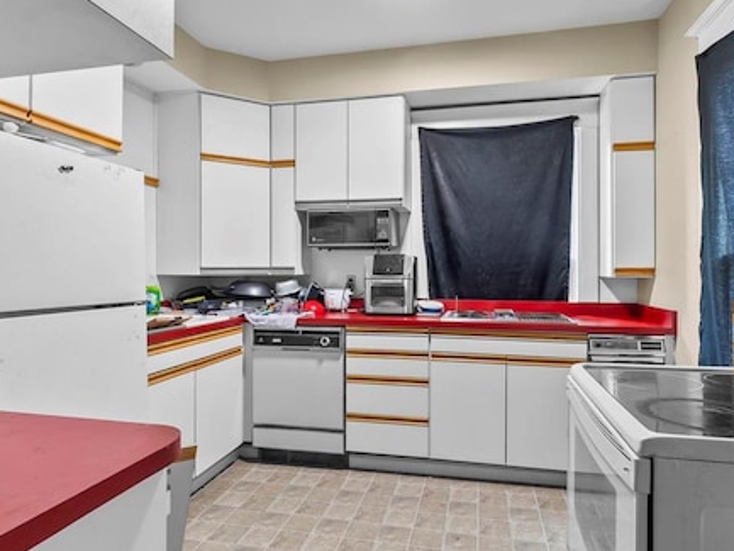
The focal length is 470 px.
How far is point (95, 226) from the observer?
5.37 ft

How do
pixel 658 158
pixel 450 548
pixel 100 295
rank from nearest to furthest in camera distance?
pixel 100 295 → pixel 450 548 → pixel 658 158

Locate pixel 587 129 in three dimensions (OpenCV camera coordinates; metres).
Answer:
(1.48, -0.98, 3.05)

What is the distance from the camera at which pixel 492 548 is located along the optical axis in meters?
2.00

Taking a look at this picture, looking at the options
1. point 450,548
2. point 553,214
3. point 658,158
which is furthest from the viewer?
point 553,214

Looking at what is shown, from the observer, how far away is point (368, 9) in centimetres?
259

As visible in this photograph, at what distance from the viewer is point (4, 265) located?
1.36 meters

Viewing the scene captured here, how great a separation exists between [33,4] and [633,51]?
115 inches

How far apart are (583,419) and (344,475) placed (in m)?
1.86

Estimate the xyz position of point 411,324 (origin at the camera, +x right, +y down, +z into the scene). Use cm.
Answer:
(26, 28, 271)

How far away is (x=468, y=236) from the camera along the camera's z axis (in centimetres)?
318

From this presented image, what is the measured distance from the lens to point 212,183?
309cm

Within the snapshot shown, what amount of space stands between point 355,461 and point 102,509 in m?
2.33

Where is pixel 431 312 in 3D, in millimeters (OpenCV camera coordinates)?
(415, 234, 2964)

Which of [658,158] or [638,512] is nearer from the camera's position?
[638,512]

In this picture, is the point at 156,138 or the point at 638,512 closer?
the point at 638,512

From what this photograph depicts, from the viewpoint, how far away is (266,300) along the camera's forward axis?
3350 mm

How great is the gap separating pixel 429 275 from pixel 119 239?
204 cm

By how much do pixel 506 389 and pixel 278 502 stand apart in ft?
4.39

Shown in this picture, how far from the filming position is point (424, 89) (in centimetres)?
298

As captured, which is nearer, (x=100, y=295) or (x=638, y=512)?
(x=638, y=512)

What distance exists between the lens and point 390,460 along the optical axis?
2.78 meters

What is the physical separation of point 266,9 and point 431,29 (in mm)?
958
